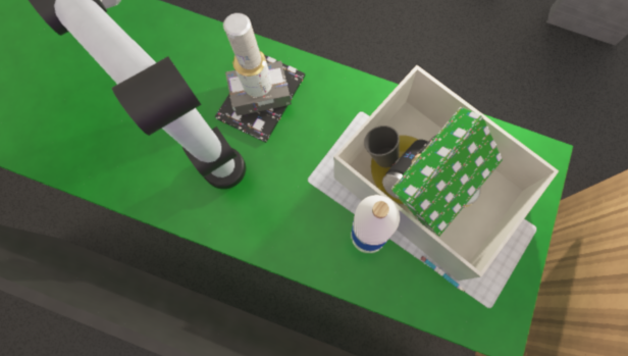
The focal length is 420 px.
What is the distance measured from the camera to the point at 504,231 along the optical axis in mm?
907

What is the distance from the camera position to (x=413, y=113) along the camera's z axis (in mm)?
1121

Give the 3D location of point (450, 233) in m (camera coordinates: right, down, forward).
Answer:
(0.342, 0.138, 1.024)

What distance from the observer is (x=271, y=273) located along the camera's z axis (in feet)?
6.18

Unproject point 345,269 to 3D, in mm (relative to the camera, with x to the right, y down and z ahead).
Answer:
(77, 223, 1018)

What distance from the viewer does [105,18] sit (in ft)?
2.29

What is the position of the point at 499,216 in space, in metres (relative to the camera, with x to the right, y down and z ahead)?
(0.471, 0.098, 1.029)

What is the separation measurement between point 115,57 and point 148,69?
0.227 feet

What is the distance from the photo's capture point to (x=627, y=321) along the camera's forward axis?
882mm

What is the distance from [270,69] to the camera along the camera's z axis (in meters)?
1.11

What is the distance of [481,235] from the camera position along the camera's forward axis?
3.341 ft

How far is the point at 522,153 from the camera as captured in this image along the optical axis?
0.92 meters

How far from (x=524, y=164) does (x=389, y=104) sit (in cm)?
34.8

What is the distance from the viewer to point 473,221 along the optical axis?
1029mm

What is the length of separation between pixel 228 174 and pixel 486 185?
65.7 centimetres

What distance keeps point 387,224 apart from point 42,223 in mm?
1826

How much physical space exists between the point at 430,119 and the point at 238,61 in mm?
514
